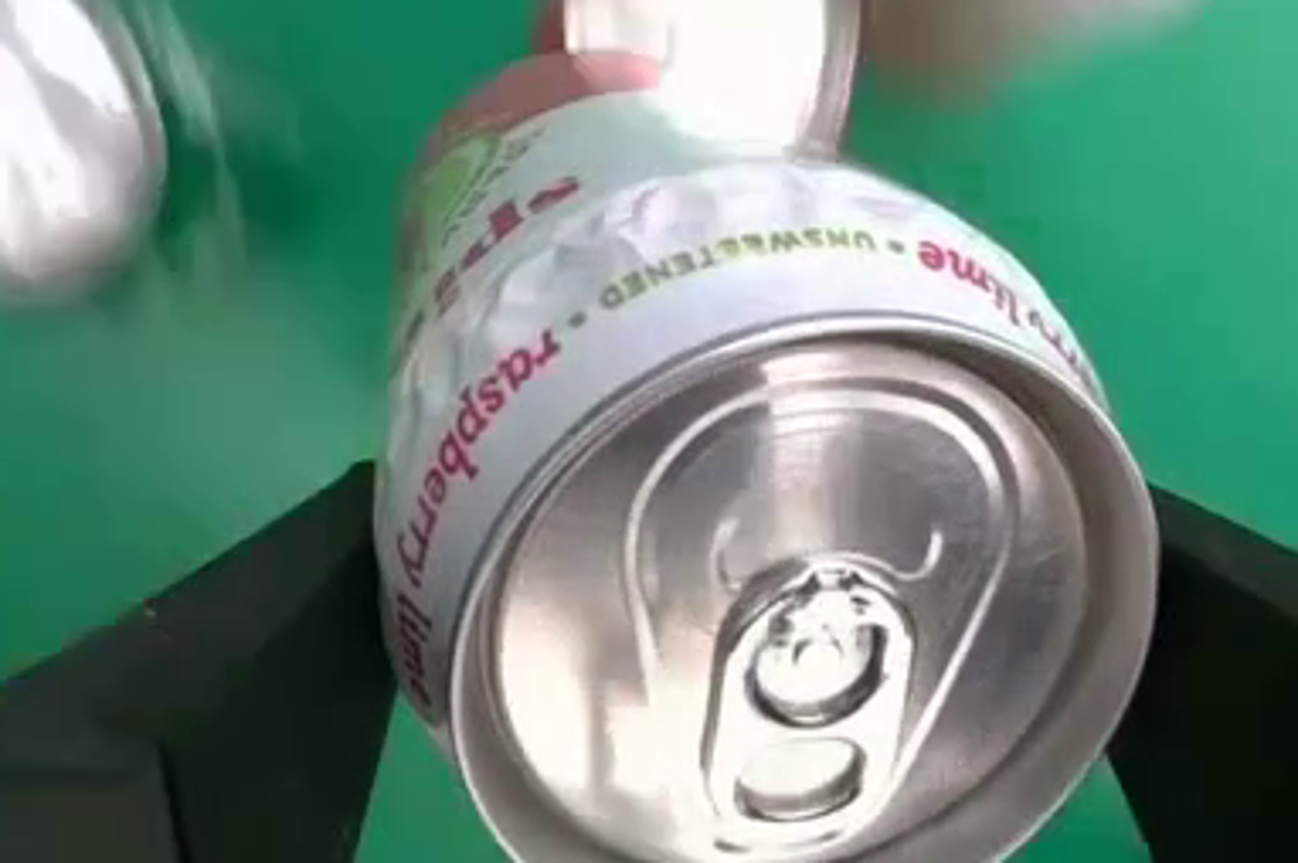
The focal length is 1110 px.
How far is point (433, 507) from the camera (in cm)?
7.9
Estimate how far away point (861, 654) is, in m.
0.084
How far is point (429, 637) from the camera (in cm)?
7.9
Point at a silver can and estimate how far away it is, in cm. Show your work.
Position in the image: (769, 538)
Endpoints: (381, 470), (1154, 557)
Apparent size = sqrt((1154 - 381)^2 + (557 - 470)^2) = 778 px
Actual size: about 6.0 cm
Distance = focal length * actual size / apparent size = 1110 * 6.0 / 778 = 8.6 cm
